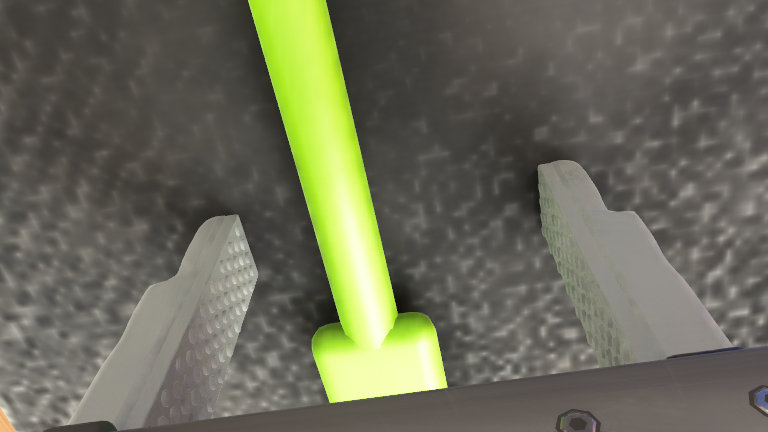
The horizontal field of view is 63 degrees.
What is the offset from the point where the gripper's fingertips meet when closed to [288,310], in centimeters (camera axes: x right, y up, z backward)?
(-2.9, -2.6, -1.5)

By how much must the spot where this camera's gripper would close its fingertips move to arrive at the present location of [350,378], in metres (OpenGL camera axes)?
(-0.011, -0.043, -0.006)

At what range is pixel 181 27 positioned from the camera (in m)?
0.141

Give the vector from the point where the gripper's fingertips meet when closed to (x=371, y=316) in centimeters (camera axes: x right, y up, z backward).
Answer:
(-0.5, -2.4, 0.4)

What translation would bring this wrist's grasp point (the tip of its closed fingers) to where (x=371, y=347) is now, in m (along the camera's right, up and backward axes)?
(-0.005, -0.034, -0.001)

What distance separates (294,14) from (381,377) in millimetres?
98

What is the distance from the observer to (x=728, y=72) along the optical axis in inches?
5.69

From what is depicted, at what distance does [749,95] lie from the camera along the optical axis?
147 mm

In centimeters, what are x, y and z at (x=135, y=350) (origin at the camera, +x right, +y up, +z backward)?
(-4.7, -2.5, -11.7)

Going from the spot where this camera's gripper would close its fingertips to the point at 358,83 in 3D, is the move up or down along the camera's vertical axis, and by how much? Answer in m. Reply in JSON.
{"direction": "up", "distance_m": 0.033}

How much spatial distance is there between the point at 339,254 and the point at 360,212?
1.2 centimetres

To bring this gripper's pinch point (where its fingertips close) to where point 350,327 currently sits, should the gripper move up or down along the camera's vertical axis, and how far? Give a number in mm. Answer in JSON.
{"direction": "down", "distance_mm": 28}

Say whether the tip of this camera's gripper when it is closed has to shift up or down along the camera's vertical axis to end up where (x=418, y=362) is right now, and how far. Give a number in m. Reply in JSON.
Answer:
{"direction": "down", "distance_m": 0.038}

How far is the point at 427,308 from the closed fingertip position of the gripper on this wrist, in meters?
0.031

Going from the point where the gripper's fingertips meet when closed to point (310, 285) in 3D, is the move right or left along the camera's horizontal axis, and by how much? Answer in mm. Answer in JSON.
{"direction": "left", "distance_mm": 23}

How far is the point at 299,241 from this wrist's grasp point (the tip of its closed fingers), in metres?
0.026

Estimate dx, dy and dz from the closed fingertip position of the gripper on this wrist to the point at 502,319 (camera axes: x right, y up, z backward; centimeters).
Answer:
(3.3, -2.8, -1.5)

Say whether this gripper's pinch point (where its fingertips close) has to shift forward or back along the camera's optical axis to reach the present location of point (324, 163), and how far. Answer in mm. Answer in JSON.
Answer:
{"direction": "back", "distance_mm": 25}

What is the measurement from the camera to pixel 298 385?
194 mm
